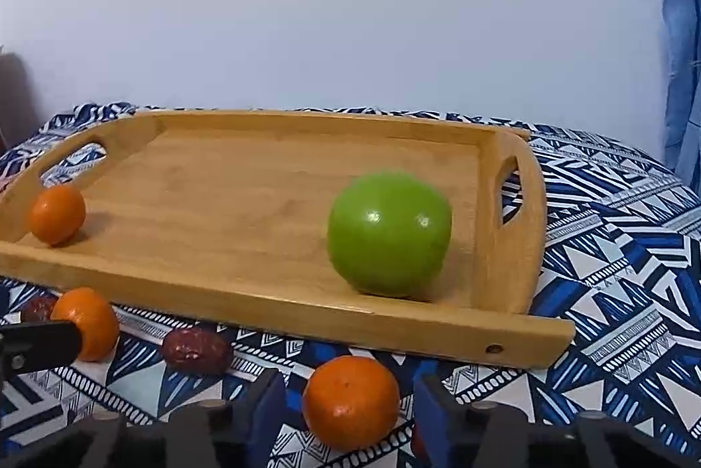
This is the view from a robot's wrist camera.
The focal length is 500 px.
In pixel coordinates where y counts downward from the top row, which of the small orange seen at column 350, row 402 or the green apple has the smaller y value?
[a] the small orange [b] the green apple
Answer: [b] the green apple
If your eyes travel down the frame, which of the green apple or the small orange seen at column 350, row 402 is the final one they meet?
[a] the green apple [b] the small orange
Answer: [b] the small orange
